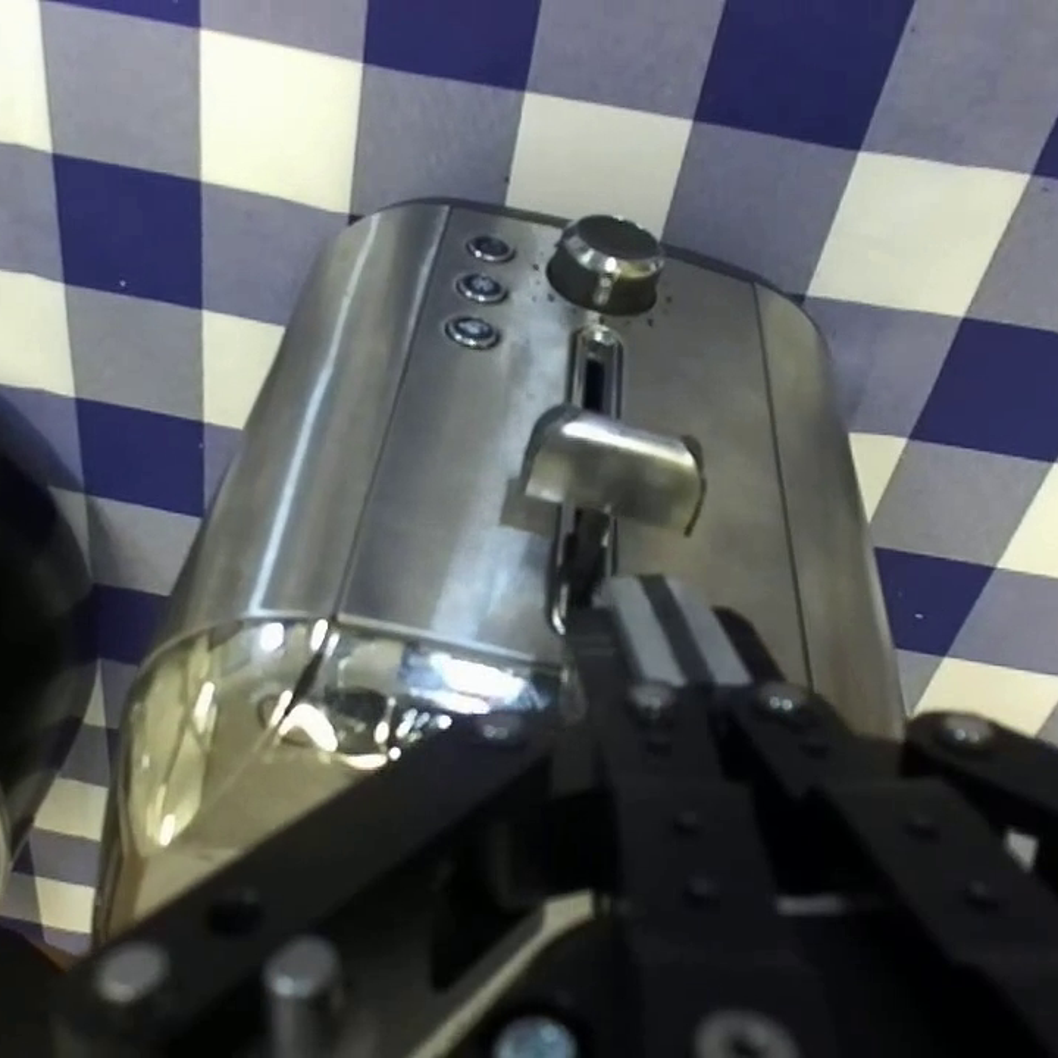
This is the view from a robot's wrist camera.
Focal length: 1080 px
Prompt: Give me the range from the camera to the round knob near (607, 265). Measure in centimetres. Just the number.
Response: 24.3

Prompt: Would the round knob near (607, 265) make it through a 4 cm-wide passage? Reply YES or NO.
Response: YES

